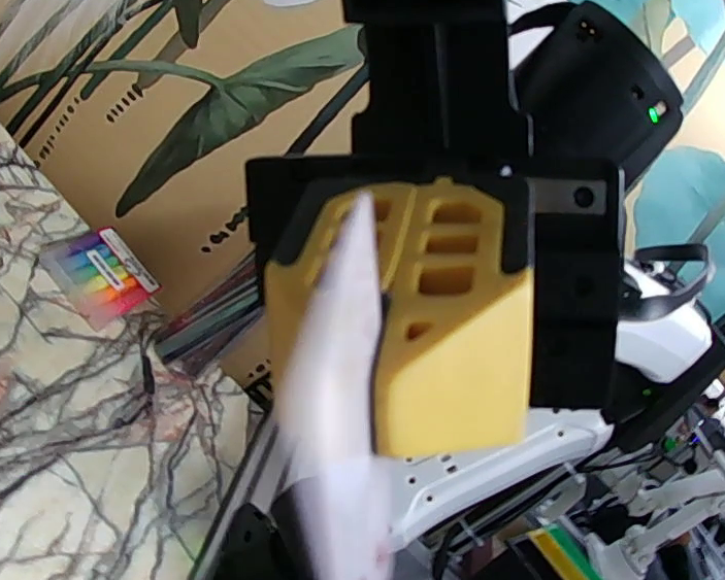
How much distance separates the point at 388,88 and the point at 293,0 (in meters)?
0.58

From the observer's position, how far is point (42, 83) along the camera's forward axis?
0.73 metres

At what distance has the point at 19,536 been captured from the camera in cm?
39.5

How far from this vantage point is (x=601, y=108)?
0.738 ft

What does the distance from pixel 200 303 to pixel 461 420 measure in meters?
0.59

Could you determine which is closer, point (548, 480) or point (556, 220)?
point (556, 220)

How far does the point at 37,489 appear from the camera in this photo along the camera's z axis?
435 mm

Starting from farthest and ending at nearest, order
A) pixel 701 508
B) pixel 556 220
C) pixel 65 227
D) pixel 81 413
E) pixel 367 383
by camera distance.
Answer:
pixel 701 508
pixel 65 227
pixel 81 413
pixel 556 220
pixel 367 383

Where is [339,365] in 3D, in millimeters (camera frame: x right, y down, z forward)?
(-3, 10, 96)

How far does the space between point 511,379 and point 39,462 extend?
441 mm

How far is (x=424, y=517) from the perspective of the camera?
48.4cm

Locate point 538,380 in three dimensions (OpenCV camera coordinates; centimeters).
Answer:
(4.7, 2.4, 17.9)

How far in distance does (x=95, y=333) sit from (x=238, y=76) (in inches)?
12.42

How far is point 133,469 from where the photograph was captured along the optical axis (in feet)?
1.76

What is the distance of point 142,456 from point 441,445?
500 mm

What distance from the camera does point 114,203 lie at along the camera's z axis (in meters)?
0.77

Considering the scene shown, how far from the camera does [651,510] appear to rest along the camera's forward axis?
1.22 m

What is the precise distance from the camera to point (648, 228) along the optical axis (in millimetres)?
733

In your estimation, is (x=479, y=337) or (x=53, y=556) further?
(x=53, y=556)

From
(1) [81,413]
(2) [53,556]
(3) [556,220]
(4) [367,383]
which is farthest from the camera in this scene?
(1) [81,413]

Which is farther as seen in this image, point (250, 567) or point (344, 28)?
point (344, 28)

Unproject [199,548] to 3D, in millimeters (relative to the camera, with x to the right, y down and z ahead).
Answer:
(-135, 215, 534)

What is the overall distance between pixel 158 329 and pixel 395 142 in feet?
1.89
